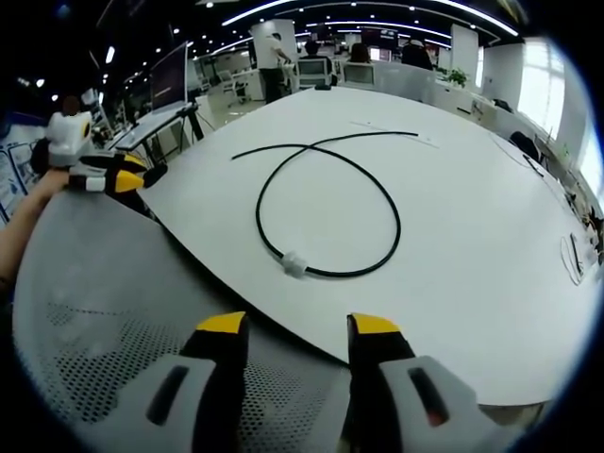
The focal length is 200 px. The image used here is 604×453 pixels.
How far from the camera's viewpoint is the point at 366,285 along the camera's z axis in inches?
9.22

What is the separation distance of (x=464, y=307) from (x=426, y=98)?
140.8 cm

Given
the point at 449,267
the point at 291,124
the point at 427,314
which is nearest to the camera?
the point at 427,314

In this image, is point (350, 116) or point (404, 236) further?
point (350, 116)

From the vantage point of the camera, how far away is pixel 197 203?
0.373 m

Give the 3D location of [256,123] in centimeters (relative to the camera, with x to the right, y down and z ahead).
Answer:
(-16.6, -38.4, 63.7)

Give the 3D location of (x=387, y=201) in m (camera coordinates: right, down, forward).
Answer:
(0.148, -0.048, 0.323)

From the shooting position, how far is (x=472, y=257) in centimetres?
23.1

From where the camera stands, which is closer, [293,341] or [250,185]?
[293,341]

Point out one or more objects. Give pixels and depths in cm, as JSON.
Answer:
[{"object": "gland", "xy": [293, 265], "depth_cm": 24.8}]

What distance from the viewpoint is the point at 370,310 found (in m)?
0.213

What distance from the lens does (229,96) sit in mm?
4087

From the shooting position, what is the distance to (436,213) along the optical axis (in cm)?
29.4

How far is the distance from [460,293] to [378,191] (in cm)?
22.5

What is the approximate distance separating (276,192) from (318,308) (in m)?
0.226

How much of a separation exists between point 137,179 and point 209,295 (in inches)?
8.01

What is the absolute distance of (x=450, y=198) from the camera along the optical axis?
0.314 meters

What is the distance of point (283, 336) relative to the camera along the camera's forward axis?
0.213 metres
